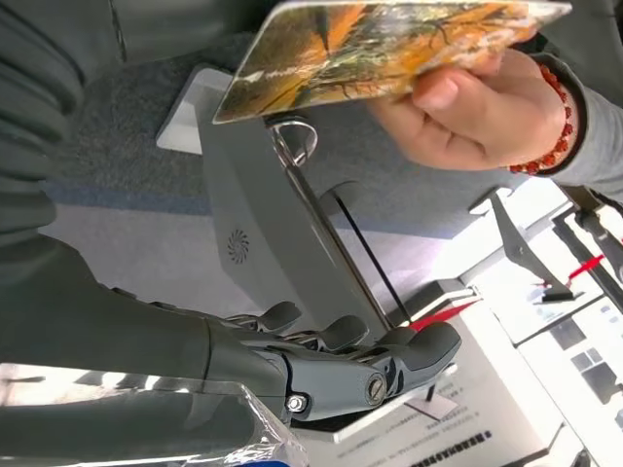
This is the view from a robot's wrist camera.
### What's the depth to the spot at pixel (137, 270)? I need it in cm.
The camera is 196.9 centimeters from the spot at pixel (137, 270).

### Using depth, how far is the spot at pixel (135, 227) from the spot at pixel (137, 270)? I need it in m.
My estimate is 0.344 meters.

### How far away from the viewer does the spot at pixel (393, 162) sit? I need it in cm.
The camera is 225.7 centimeters from the spot at pixel (393, 162).

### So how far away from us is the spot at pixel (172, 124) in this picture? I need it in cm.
Roughly 131.8 centimeters.

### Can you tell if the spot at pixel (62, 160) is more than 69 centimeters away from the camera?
Yep.

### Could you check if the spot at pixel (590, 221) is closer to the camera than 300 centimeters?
Yep.

